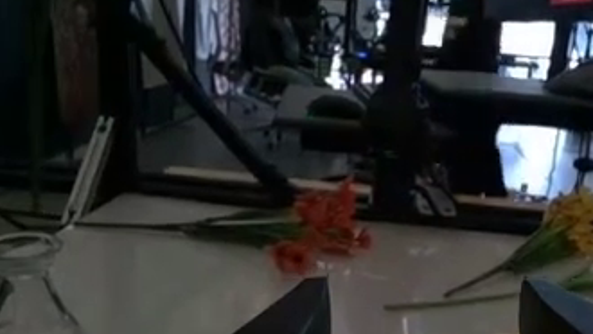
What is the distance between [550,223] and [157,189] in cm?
51.3

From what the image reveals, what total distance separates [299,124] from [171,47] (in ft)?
1.347

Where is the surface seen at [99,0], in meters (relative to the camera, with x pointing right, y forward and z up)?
(-0.229, 0.744, 0.196)

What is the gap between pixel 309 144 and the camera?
1.154 m

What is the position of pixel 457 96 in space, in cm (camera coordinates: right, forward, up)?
(32.1, 114.7, 14.1)

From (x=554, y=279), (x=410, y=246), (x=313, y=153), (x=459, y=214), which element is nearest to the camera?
(x=554, y=279)

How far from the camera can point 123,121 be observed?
0.795m

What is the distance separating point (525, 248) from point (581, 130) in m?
0.597

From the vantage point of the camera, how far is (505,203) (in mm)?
845

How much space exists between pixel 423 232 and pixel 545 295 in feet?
2.130

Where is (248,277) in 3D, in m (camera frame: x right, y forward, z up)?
(-0.044, 0.576, -0.107)

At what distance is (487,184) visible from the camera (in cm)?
117.0

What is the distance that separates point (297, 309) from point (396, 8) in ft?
2.166

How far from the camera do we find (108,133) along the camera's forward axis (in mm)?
788

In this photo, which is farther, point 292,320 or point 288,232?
point 288,232

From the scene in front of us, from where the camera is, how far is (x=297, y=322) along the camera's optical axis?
84 millimetres

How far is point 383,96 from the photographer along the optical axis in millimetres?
728

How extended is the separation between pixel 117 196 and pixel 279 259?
302mm

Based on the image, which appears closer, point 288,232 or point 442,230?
point 288,232

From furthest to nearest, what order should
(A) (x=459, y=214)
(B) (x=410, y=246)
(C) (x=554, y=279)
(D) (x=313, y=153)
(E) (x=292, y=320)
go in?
(D) (x=313, y=153) > (A) (x=459, y=214) > (B) (x=410, y=246) > (C) (x=554, y=279) > (E) (x=292, y=320)

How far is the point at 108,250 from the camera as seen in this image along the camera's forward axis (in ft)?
2.063

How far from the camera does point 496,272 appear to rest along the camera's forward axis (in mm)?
608

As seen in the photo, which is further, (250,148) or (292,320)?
(250,148)
